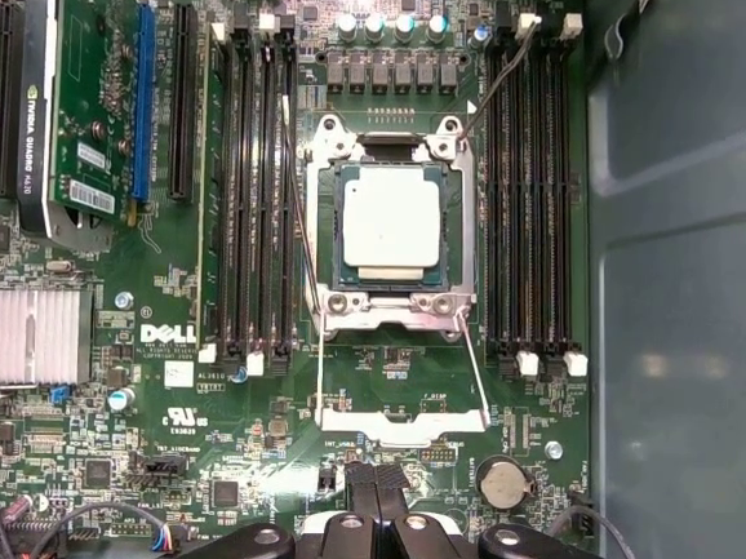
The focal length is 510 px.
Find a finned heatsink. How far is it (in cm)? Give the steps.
Location: (36, 329)
Opposite edges: (36, 291), (36, 384)
Apparent span = 384 - 291 = 93 px
Physical span ≈ 4.1 cm
Distance = focal length × physical span / apparent span = 510 × 4.1 / 93 = 22.5 cm
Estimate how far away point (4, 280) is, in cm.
23.5
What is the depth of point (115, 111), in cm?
20.6
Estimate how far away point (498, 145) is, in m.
0.232
